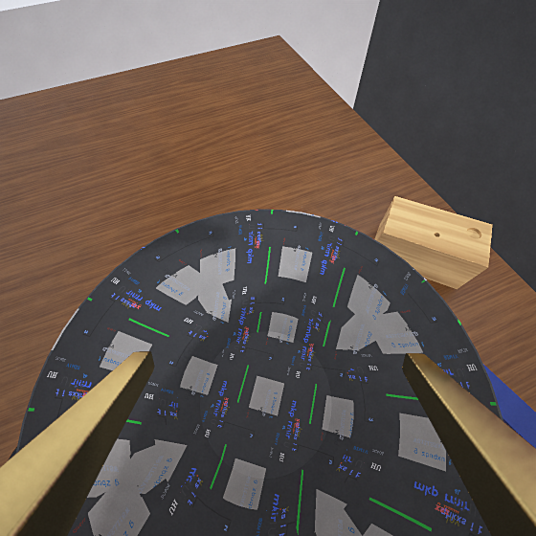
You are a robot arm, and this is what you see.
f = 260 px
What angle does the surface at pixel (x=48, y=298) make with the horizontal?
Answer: 0 deg.
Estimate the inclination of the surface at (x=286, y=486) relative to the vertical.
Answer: 45 deg.
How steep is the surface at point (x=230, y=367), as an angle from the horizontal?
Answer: 0 deg.
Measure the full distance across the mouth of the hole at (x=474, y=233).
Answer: 12 millimeters.
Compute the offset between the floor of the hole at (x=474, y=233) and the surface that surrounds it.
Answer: 3 millimeters.
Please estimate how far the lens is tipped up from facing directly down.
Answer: 29 deg.
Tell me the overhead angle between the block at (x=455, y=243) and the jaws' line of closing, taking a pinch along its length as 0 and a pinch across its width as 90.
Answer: 25 deg.
